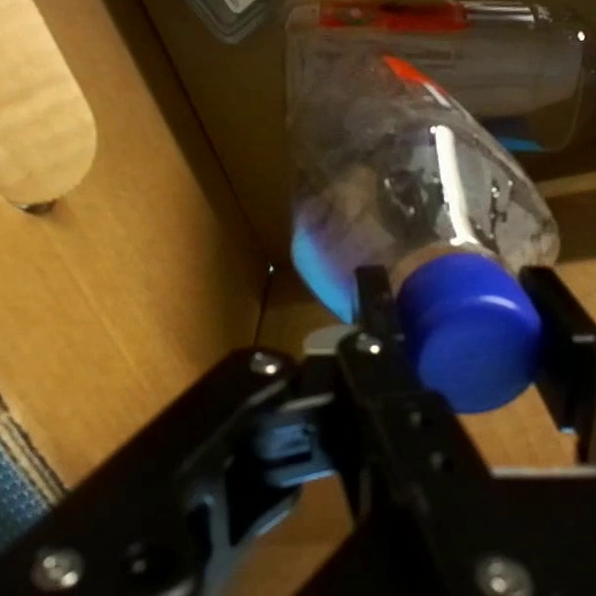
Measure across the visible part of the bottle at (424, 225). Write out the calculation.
Actual size ≈ 6.6 cm
Edge pixels: (337, 315), (501, 147)
Apparent size = √((501 - 337)² + (315 - 147)²) = 235 px
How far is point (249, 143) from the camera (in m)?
0.372
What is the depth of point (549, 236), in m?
0.197
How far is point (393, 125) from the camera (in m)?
0.203
